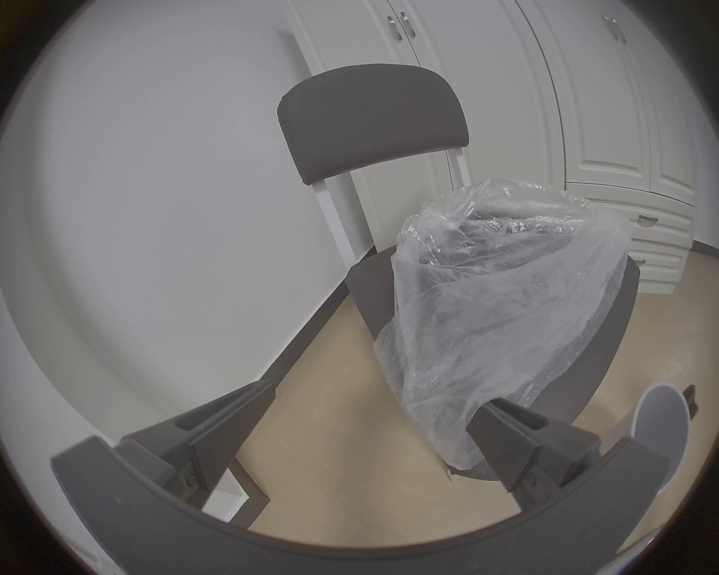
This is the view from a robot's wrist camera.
Where along the depth axis is the point at (439,163), counting from the camera? (in mm) Answer in JSON.

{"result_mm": 573}

Quick one: the point at (428,189) nearer the lens than the point at (450,228)? Answer in JSON.

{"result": false}

The point at (267,203) — depth? (in mm) Answer in JSON.

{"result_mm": 675}

The point at (310,156) or the point at (282,252), which one's closer? Answer in JSON.

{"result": "point at (310,156)"}

If you measured straight from the point at (336,426) to the point at (267,203) with a ruler, what would you get? (in mm) Answer in JSON.

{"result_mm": 828}

From this vantage point, how far off is the point at (336,426)? (in mm) Answer in JSON.

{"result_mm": 530}

